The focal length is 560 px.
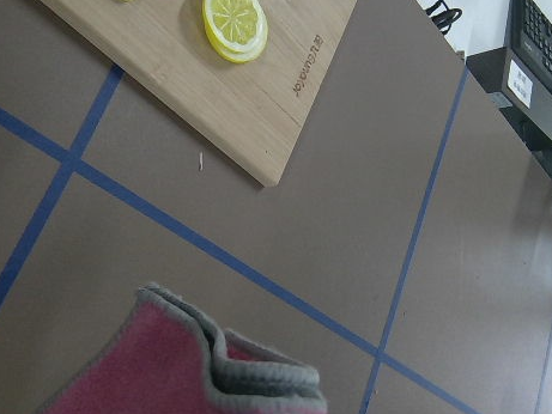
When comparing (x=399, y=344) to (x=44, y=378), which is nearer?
(x=44, y=378)

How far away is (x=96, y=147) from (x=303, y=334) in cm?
26.3

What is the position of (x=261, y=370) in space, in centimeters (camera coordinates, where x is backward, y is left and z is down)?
(-14.2, 0.4, 4.2)

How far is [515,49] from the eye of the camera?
3.374ft

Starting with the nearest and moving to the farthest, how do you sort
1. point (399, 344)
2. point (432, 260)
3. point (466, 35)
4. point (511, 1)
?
1. point (399, 344)
2. point (432, 260)
3. point (466, 35)
4. point (511, 1)

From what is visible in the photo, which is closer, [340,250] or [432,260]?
[340,250]

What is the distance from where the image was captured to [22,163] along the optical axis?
35.9 cm

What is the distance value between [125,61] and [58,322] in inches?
7.57

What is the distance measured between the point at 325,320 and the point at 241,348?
395 millimetres

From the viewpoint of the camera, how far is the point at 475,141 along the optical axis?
0.76m

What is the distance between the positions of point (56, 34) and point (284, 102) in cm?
20.4

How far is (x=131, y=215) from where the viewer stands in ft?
1.35

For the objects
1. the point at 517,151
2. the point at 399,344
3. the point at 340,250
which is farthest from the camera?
the point at 517,151

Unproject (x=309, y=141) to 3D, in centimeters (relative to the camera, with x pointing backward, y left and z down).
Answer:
(-54.7, -3.2, -6.3)

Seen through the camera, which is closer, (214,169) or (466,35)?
(214,169)

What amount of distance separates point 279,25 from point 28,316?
1.063ft

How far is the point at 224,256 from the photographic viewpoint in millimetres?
471

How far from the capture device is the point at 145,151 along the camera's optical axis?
42.3 cm

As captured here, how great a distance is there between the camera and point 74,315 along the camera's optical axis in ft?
1.25

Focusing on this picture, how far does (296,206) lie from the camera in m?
0.53

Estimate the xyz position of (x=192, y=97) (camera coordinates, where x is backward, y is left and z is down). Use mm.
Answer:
(-436, 66, -86)

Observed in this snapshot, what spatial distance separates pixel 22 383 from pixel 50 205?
12.0 cm

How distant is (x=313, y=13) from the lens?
21.08 inches
